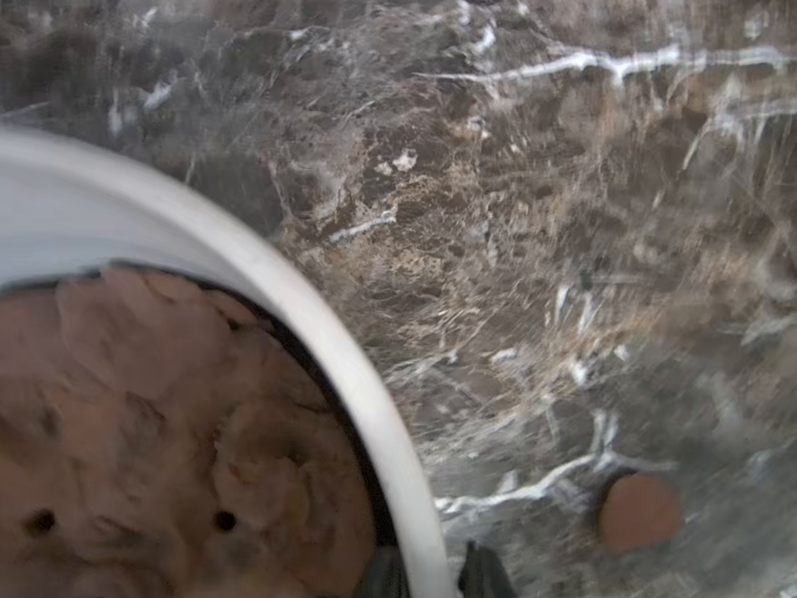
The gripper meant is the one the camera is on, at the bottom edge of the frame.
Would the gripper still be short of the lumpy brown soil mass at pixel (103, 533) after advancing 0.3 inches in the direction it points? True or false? True
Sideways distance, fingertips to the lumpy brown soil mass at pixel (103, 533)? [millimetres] 90 millimetres to the left
